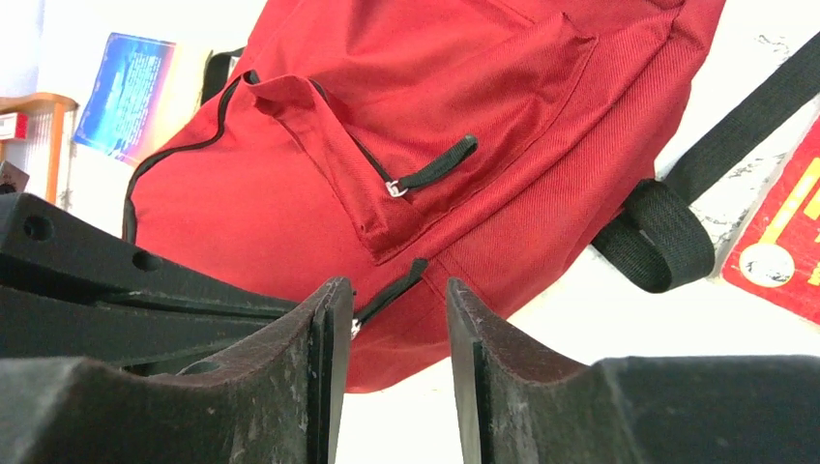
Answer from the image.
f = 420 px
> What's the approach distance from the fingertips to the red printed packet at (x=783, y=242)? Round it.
5 cm.
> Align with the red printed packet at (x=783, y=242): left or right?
Right.
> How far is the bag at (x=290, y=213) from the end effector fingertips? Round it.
17 cm.
